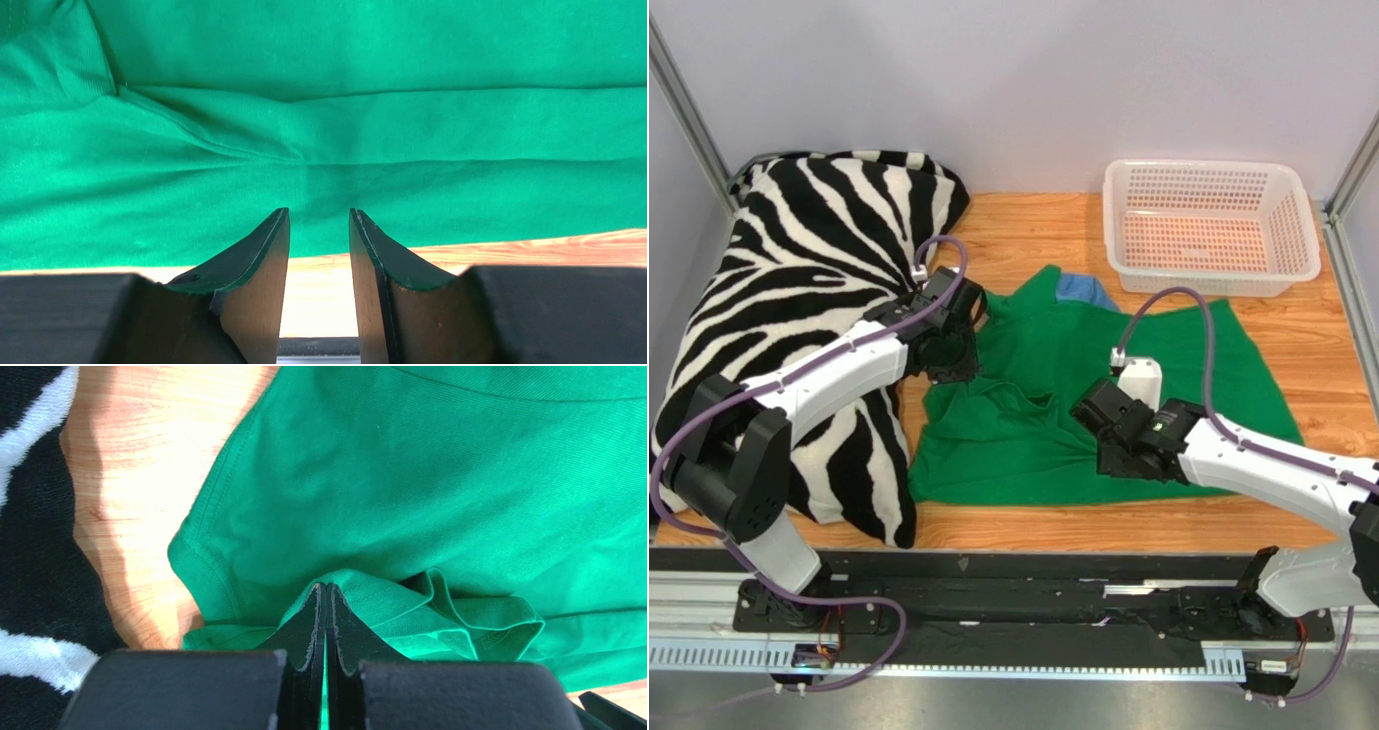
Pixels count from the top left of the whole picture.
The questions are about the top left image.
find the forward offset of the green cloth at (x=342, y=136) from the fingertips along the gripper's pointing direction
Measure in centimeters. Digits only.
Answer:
4.7
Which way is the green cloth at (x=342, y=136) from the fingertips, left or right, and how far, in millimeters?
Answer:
13 right
